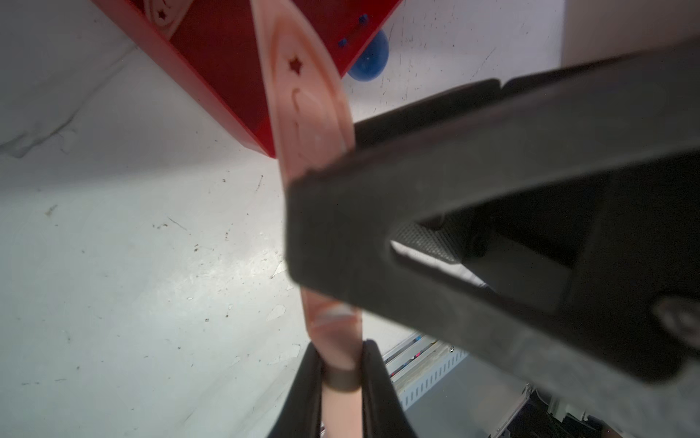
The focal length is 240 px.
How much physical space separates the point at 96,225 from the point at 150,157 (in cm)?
4.5

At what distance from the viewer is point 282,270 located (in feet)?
0.668

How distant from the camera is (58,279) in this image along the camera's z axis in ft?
0.434

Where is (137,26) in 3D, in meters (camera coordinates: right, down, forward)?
(-0.080, -0.068, 0.094)

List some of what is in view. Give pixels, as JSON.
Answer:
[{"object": "bottom drawer", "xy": [228, 75]}, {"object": "salmon-pink fruit knife", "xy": [311, 113]}]

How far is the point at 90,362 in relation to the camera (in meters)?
0.149

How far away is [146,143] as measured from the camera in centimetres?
13.8

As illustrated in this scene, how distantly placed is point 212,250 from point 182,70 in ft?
0.350

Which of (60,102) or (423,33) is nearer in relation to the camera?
(60,102)

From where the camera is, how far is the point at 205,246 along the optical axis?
6.60 inches

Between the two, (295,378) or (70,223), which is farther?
(70,223)

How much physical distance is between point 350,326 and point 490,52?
1.072 feet

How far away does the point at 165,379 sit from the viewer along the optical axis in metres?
0.175

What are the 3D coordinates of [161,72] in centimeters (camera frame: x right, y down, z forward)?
(-10.0, -7.3, 13.4)

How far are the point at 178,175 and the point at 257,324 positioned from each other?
0.124 metres

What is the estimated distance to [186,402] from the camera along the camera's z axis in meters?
0.188

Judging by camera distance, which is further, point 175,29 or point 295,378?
point 175,29

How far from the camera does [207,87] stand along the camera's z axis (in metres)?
0.098
